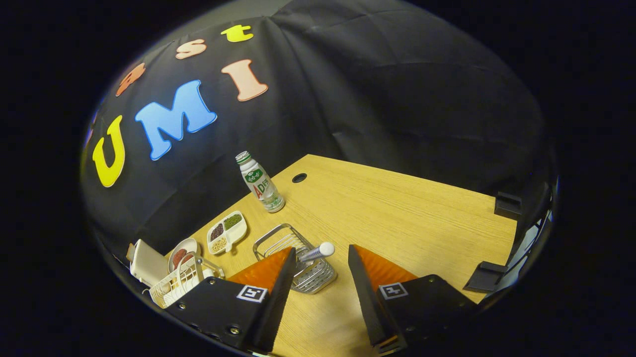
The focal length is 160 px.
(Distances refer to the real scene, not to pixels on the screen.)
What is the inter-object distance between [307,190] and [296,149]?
1.493 feet

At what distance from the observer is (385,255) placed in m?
0.222

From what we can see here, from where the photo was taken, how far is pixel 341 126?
2.678ft

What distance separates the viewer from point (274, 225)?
378mm

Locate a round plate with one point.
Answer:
[183,254]

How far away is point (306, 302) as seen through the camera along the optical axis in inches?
7.34

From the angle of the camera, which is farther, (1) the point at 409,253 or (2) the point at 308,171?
(2) the point at 308,171

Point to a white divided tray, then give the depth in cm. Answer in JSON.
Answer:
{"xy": [227, 231], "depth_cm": 38.4}

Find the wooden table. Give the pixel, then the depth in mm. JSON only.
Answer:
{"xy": [397, 213], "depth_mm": 288}

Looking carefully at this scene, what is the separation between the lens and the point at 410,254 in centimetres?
20.5

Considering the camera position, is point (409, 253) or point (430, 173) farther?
point (430, 173)

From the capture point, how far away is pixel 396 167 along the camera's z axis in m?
0.733

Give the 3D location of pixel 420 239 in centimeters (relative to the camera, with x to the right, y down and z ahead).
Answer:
(16.0, 10.3, 21.8)

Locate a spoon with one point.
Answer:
[318,251]

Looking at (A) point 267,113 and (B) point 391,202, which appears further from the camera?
(A) point 267,113

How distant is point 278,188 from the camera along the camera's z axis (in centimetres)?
53.9

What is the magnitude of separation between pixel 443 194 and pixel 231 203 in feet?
2.573

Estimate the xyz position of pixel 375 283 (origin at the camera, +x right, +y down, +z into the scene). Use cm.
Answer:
(3.2, 6.9, 7.8)

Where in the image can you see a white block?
[147, 263]

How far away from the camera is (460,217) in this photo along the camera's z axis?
0.208 metres

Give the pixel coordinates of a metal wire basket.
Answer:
(278, 241)

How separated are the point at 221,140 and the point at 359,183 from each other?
0.611 metres

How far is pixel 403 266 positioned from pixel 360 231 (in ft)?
0.372
